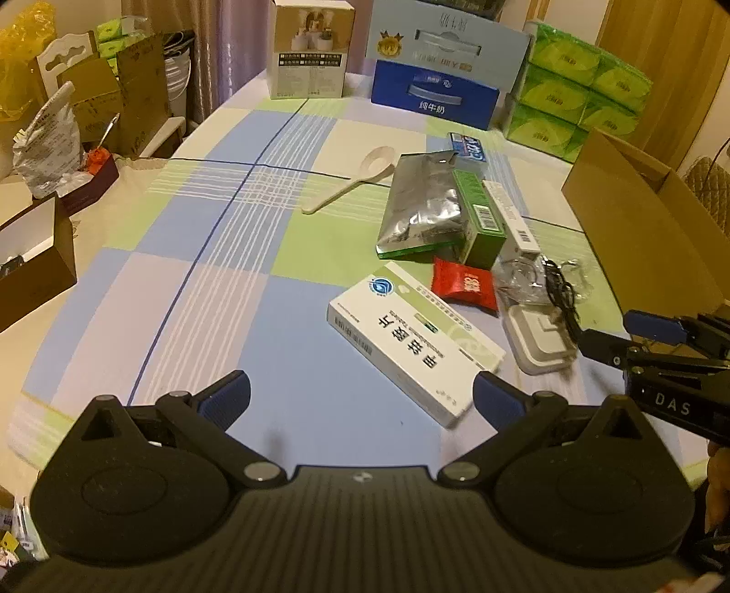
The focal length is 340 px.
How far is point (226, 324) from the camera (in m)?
0.247
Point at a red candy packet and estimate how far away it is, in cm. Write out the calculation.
Position in the image: (466, 283)
Edge pixels: (432, 277), (494, 293)
Apparent size = sqrt((494 - 432)^2 + (293 - 277)^2) = 64 px
Actual size: about 5.7 cm
Depth = focal length * actual size / apparent size = 340 * 5.7 / 64 = 30.3 cm
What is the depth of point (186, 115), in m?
1.348
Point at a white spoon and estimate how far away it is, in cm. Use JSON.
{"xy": [351, 183], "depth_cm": 38.1}
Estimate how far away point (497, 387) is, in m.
0.115
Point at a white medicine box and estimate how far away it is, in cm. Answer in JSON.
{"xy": [413, 340], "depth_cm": 23.2}
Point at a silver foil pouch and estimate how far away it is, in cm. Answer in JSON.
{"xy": [422, 205], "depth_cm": 31.1}
